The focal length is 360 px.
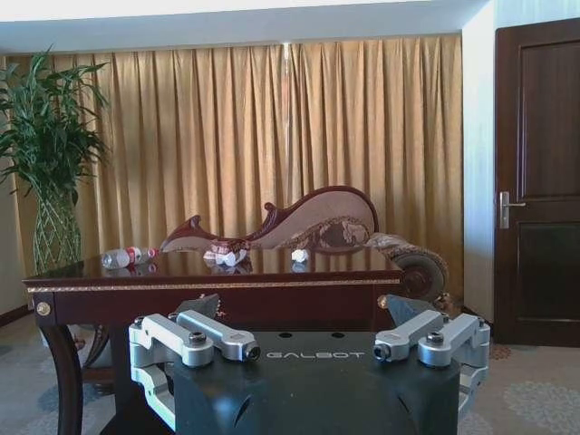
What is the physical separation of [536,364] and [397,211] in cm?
156.3

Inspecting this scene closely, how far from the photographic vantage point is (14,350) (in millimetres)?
2523

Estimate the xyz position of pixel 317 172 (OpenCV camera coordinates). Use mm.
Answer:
(285, -429, 3225)

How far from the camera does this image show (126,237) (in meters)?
3.264

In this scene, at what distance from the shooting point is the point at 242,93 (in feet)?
10.383

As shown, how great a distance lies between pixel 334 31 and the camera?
278.3 cm

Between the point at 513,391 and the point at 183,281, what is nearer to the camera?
the point at 183,281

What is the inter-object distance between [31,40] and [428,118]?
10.835 ft

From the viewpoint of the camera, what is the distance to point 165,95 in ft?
10.427

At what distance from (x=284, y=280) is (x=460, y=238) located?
2.634 metres

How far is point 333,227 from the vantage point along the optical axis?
2.416 meters

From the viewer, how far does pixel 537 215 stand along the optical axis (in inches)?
87.09

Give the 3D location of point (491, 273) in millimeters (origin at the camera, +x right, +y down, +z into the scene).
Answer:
(1395, 363, 2393)

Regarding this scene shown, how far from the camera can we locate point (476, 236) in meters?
2.601

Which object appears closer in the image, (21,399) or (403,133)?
(21,399)

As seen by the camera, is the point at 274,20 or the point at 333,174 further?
the point at 333,174

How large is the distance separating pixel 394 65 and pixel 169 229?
252.3 cm

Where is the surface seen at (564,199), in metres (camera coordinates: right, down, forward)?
(1.718, -0.124, 2.174)

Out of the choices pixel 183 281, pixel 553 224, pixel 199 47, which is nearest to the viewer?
pixel 183 281

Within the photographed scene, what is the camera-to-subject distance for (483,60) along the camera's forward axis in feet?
7.913

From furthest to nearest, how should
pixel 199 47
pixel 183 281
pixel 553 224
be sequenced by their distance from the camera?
1. pixel 199 47
2. pixel 553 224
3. pixel 183 281

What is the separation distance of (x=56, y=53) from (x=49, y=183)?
1.291 metres

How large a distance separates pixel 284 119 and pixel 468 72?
149.9 cm
